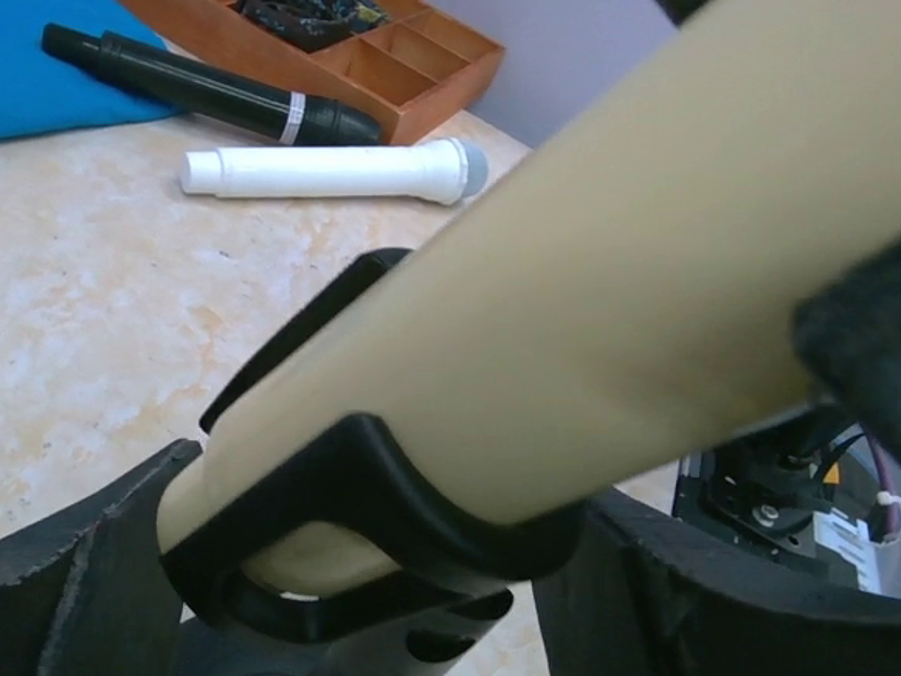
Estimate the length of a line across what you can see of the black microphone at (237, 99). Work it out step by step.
Actual size ≈ 23.6 cm
Endpoints: (42, 40), (379, 143)
Size in the image = √((379 - 42)² + (143 - 40)²) = 352 px
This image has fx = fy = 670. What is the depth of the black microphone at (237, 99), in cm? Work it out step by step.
Depth = focal length · actual size / size in the image = 670 · 23.6 / 352 = 44.9 cm
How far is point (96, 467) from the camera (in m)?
0.286
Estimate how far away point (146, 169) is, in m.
0.434
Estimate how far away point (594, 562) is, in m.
0.104
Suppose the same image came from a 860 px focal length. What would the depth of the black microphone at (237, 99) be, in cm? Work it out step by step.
Depth = focal length · actual size / size in the image = 860 · 23.6 / 352 = 57.7 cm
